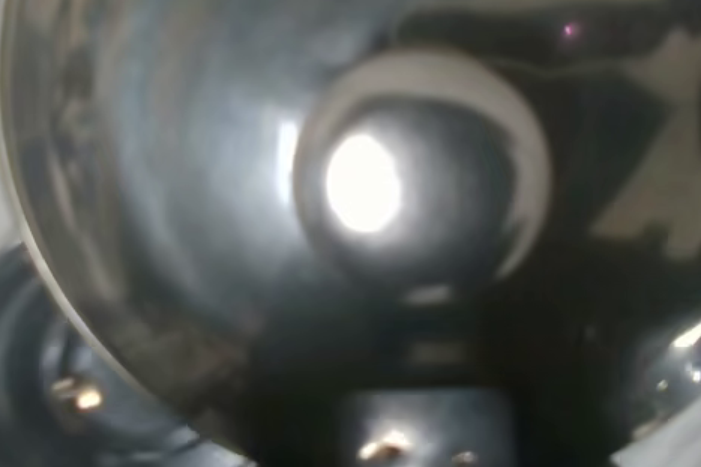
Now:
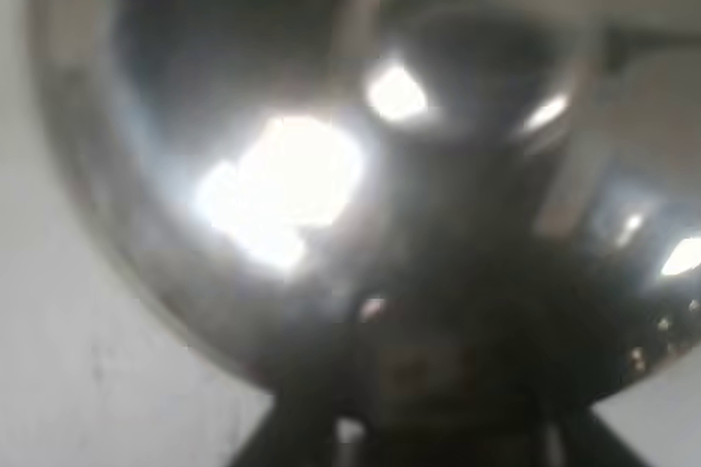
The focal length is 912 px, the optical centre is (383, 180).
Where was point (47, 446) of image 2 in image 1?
out of view
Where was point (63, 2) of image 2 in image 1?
out of view
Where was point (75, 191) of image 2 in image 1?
out of view
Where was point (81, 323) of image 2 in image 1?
out of view
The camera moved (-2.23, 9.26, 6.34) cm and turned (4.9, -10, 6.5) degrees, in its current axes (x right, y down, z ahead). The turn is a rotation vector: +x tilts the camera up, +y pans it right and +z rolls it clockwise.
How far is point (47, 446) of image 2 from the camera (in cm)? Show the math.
In image 1: out of view, so can't triangulate
Estimated depth ≈ 17.7 cm
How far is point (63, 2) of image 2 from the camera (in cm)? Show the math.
In image 1: out of view, so can't triangulate
Estimated depth ≈ 16.9 cm
